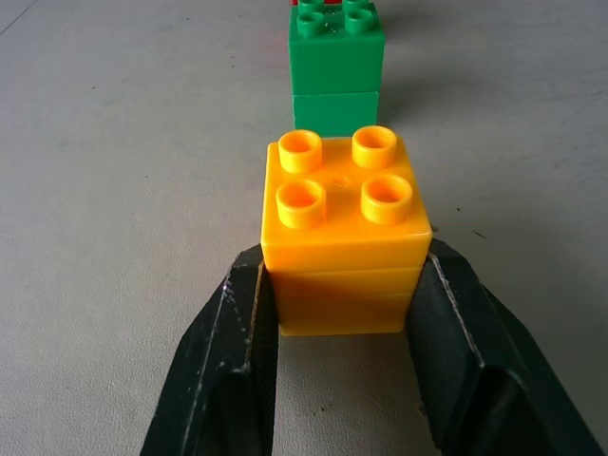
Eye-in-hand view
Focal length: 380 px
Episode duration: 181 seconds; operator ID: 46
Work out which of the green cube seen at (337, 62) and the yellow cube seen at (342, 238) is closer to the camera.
yellow cube

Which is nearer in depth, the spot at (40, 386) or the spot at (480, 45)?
spot at (40, 386)

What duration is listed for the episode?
The episode duration is listed as 181 seconds.

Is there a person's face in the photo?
No, there's no face in view.

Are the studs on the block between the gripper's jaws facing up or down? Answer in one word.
Up

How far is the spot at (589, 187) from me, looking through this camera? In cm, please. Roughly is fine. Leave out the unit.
12

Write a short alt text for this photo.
A black gripper holds toy building blocks above a plain grey surface, with more blocks behind.

